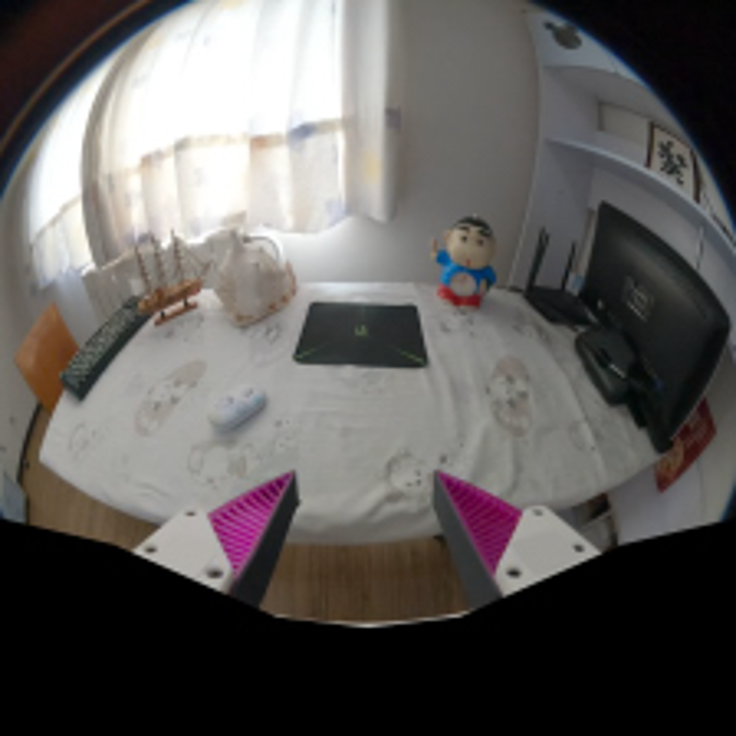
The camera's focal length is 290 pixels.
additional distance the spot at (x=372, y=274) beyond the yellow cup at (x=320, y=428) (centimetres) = Not in view
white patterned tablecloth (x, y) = (x=395, y=422)
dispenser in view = No
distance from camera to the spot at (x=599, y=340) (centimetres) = 53
